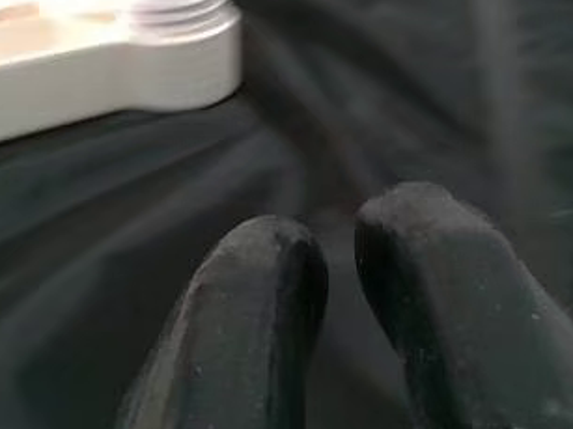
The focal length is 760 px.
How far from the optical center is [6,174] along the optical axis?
264 millimetres

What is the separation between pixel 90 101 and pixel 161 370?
23.9 centimetres

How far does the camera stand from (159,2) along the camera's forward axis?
28.0cm

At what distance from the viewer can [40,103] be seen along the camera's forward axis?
0.282m

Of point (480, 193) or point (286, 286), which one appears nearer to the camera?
point (286, 286)

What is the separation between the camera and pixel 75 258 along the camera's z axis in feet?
0.743

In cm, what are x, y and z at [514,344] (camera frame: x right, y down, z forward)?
(1.9, 1.1, 6.4)

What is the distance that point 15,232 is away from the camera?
23.6 centimetres

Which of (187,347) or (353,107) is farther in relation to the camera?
(353,107)

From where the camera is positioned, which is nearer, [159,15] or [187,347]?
[187,347]

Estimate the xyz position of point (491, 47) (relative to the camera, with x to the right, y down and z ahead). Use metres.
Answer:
(0.101, -0.083, 0.370)

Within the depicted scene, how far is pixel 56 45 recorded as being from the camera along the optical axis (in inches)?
11.27

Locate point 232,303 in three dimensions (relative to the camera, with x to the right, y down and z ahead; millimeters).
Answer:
(-5, 8, 72)

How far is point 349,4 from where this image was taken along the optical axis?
40.8 cm

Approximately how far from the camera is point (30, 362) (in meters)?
0.193

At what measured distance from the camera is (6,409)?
0.595 ft

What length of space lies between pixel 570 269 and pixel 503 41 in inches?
7.11

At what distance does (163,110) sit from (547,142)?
154 mm

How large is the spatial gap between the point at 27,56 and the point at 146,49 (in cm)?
4.4

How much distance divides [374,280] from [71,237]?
16.3 centimetres

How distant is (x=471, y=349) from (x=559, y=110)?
0.924 ft
